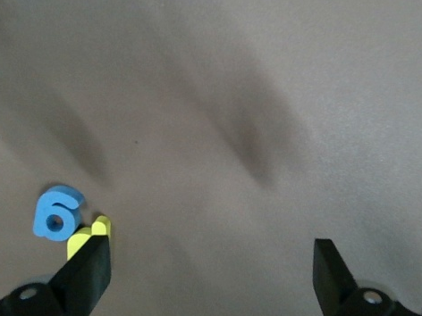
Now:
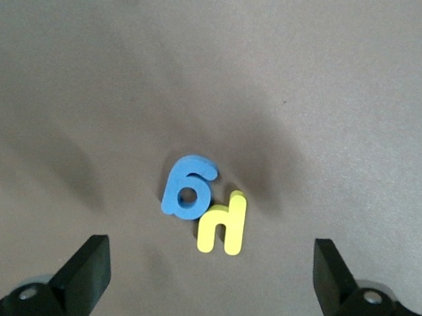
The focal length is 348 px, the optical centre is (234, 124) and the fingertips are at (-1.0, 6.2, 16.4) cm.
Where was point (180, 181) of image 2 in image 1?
[46, 209]
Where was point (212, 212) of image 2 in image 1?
[77, 235]
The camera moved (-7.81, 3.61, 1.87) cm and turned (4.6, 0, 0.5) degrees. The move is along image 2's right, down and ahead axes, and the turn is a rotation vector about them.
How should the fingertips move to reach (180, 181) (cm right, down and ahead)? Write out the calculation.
Same point in image 1: (46, 209)
Lens distortion: small
Without the rotation = (46, 209) rotated by (-4.6, 0, -0.5) degrees = (42, 241)
Disparity in x = 42 - 180 = -138 px
Pixels from centre = 42 - 234 = -192 px
Depth = (focal length * move right - pixels from centre * move ahead) / disparity = (348 * (-7.81) - (-192) * 1.87) / (-138) = (-2717.88 - (-359.04)) / (-138) = -2358.84 / (-138) = 17.1 cm
Right of the camera = (x - centre x) * depth / focal length = (180 - 234) * 17.1 / 348 = -2.7 cm
Down from the camera = (y - centre y) * depth / focal length = (181 - 124) * 17.1 / 348 = 2.8 cm
Offset = (right, down, depth) - fingertips = (-2.7, 2.8, 17.1) - (-1.0, 6.2, 16.4) = (-1.7, -3.4, 0.7) cm
If I closed now, would that point be between the fingertips? no
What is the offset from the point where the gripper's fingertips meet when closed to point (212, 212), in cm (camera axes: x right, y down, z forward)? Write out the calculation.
Same point in image 1: (77, 235)
Lens distortion: small
Without the rotation = (77, 235) rotated by (-4.6, 0, -0.5) degrees = (73, 268)
Disparity in x = 73 - 212 = -139 px
Pixels from centre = 73 - 234 = -161 px
Depth = (focal length * move right - pixels from centre * move ahead) / disparity = (348 * (-7.81) - (-161) * 1.87) / (-139) = (-2717.88 - (-301.07)) / (-139) = -2416.81 / (-139) = 17.4 cm
Right of the camera = (x - centre x) * depth / focal length = (212 - 234) * 17.4 / 348 = -1.1 cm
Down from the camera = (y - centre y) * depth / focal length = (212 - 124) * 17.4 / 348 = 4.4 cm
Offset = (right, down, depth) - fingertips = (-1.1, 4.4, 17.4) - (-1.0, 6.2, 16.4) = (-0.1, -1.8, 1.0) cm
If I closed now, would that point be between the fingertips? maybe
